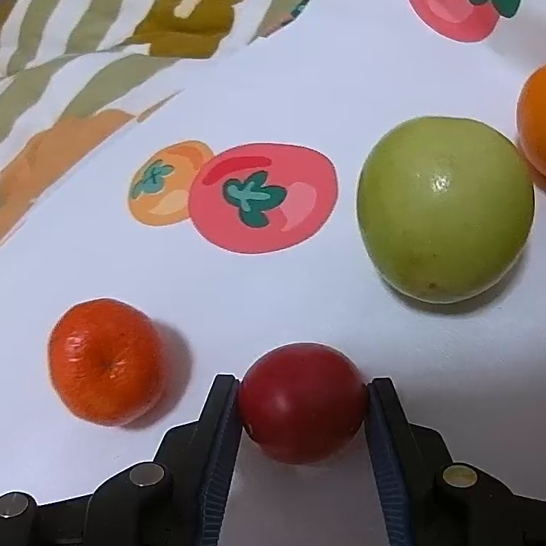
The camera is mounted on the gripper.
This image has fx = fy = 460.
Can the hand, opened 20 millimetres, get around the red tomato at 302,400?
No.
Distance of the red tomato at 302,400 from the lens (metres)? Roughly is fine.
Approx. 0.10 metres.
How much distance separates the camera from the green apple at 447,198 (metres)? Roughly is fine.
Approx. 0.11 metres.
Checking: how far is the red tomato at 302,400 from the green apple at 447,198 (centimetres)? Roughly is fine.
Approx. 6 centimetres.
